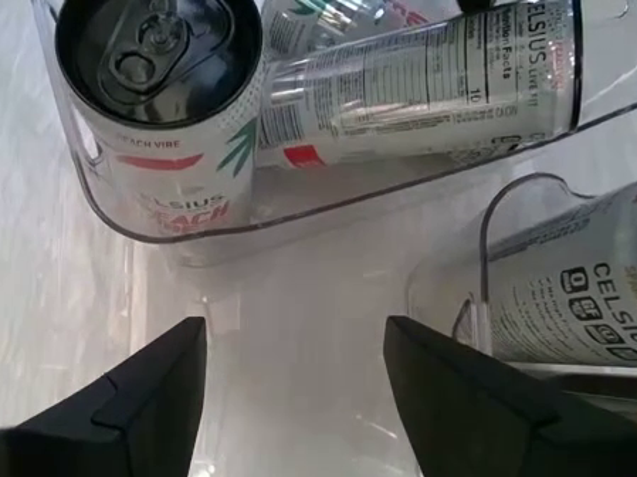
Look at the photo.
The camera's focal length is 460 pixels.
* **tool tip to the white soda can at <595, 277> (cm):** 8.8
